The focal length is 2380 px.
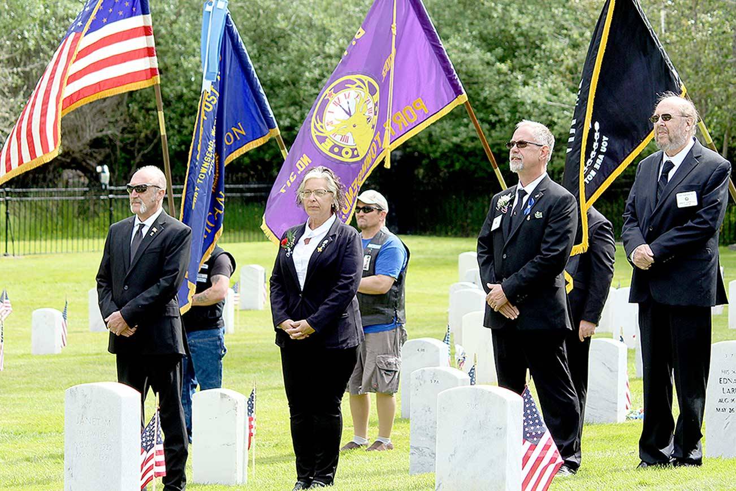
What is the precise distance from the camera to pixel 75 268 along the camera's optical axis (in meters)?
53.6

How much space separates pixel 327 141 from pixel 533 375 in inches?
258

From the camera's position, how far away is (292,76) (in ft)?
257

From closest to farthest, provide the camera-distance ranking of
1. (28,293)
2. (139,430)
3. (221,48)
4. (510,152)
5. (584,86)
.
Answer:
(139,430) → (510,152) → (584,86) → (221,48) → (28,293)

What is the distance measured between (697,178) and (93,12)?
7158 millimetres

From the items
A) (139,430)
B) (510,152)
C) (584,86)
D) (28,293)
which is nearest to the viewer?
(139,430)

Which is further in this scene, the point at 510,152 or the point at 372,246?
the point at 372,246

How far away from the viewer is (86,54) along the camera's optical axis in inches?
787

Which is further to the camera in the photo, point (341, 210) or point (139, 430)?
point (341, 210)

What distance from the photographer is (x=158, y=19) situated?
77937mm

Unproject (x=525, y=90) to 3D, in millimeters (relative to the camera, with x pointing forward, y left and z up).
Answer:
(66437, -4412, 4333)

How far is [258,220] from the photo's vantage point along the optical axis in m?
74.6

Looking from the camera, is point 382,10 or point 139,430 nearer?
point 139,430

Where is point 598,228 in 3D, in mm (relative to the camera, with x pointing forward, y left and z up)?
(17391, -1684, 126)

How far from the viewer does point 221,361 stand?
1872 centimetres

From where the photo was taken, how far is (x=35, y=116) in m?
19.3

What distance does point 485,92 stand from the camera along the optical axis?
7331 cm

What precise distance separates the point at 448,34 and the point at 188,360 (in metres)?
58.7

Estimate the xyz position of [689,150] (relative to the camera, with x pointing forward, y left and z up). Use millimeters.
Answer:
(14766, -1994, 591)

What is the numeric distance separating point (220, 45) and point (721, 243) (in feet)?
169

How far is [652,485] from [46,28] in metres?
57.3

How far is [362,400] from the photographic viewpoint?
1905 centimetres

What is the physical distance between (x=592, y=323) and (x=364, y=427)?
3.06 metres
